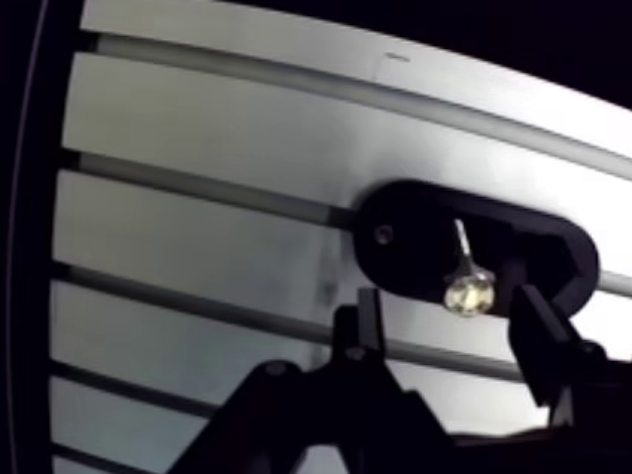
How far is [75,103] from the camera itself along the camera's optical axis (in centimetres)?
21.9

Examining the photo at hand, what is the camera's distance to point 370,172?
0.725 ft

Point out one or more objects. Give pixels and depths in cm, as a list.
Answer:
- bolt (470, 288): 17.5 cm

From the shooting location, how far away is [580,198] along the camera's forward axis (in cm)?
21.9

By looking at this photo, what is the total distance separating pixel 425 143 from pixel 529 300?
0.272 feet

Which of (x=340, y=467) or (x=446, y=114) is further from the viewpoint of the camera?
(x=340, y=467)

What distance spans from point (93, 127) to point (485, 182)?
0.161 m

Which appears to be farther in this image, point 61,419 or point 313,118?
point 61,419

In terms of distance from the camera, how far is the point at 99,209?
0.229m

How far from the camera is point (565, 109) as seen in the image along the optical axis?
0.211 m

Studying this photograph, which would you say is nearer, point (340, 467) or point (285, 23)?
point (285, 23)

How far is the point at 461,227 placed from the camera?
21.0cm

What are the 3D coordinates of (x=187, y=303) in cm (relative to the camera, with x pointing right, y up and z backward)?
(-5.6, -2.9, -24.3)

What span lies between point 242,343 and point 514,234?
121 millimetres

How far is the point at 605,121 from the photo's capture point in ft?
0.692

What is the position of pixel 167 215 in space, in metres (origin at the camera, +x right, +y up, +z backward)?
(-0.060, 0.009, -0.228)

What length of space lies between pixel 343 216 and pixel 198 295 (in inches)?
2.69

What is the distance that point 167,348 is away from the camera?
0.796 ft
